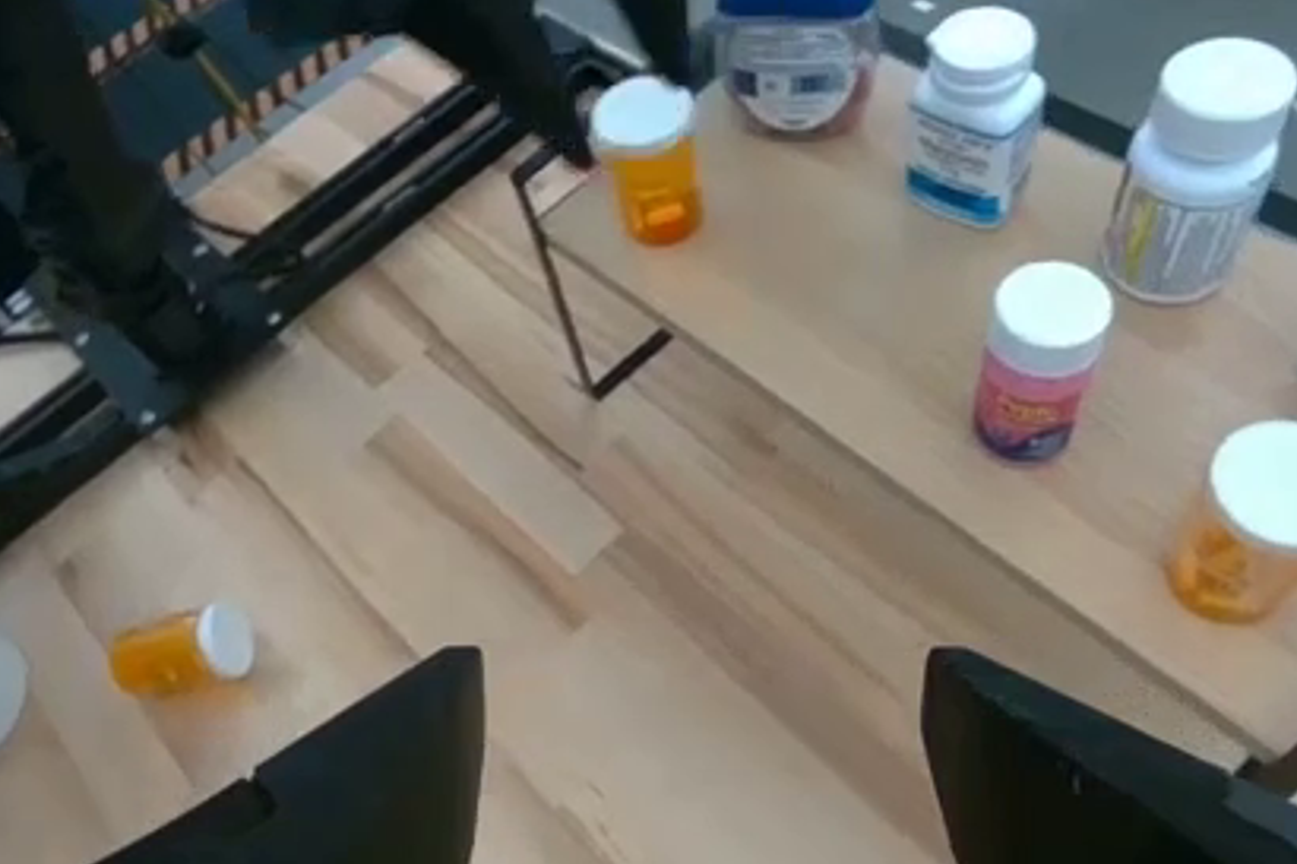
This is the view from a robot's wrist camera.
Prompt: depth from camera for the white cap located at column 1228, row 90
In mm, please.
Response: 348 mm

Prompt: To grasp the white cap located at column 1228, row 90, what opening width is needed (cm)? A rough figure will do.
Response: 4 cm

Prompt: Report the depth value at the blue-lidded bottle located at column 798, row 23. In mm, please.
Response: 457 mm

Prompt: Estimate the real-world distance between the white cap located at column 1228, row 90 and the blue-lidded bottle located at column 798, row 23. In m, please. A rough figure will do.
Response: 0.18 m

